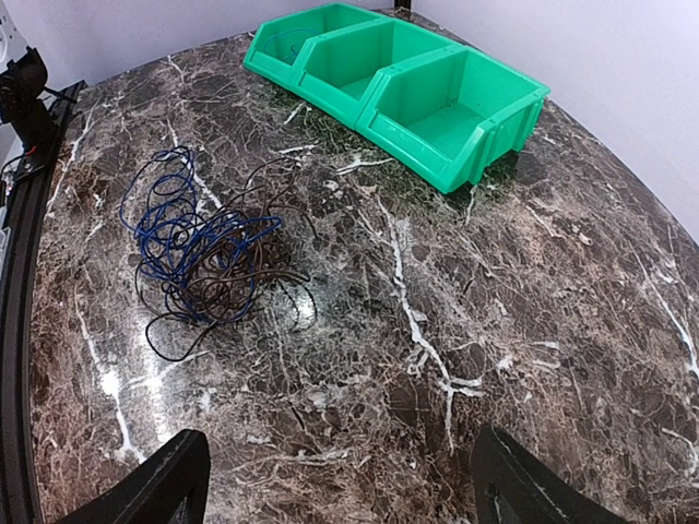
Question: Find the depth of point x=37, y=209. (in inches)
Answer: 14.3 inches, roughly.

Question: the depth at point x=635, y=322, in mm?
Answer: Maybe 258 millimeters.

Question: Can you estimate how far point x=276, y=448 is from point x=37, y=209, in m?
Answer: Somewhere around 0.413 meters.

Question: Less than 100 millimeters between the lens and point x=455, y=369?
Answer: no

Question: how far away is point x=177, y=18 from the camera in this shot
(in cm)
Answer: The camera is 57.5 centimeters from point x=177, y=18.

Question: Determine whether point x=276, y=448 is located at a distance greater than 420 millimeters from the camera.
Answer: no

